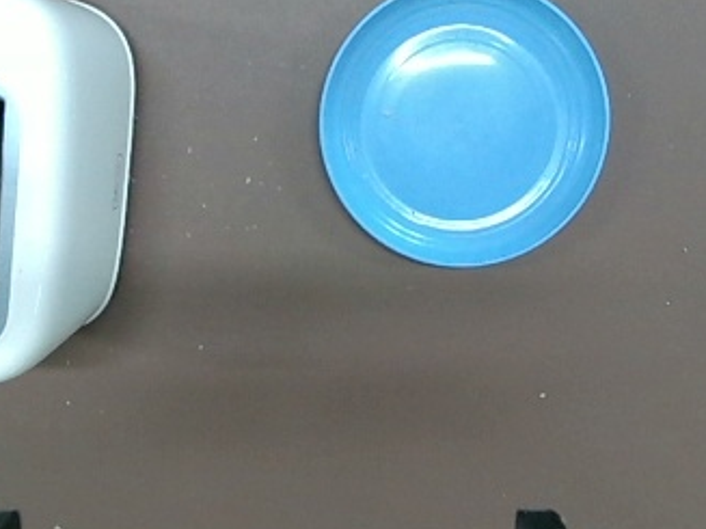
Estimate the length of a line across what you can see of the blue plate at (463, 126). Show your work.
Real size ~ 19.8 cm
Edge pixels: (320, 121), (609, 121)
Size in the image = 609 - 320 = 289 px
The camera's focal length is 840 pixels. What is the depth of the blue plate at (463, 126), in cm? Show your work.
Depth = focal length * real size / size in the image = 840 * 19.8 / 289 = 57.6 cm
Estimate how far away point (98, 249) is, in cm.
52.8
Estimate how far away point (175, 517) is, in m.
0.64
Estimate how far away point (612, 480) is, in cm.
63.4
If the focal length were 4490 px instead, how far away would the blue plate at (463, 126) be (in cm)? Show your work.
Depth = focal length * real size / size in the image = 4490 * 19.8 / 289 = 307.6 cm
